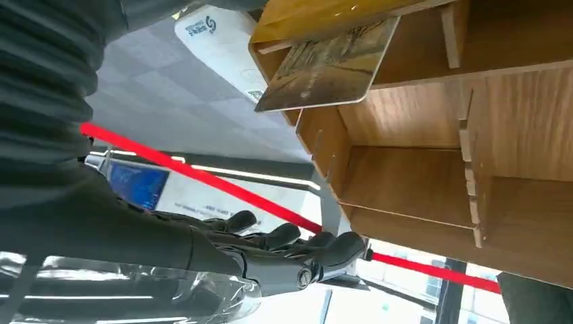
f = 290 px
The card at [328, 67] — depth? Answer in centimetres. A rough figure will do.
11 cm.
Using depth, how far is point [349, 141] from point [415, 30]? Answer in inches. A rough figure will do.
5 in.
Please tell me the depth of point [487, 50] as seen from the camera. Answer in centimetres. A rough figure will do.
11 cm.
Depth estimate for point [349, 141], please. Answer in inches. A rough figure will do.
9 in.
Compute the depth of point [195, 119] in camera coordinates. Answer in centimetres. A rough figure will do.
302 cm.
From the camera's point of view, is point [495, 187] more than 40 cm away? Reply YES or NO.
NO.
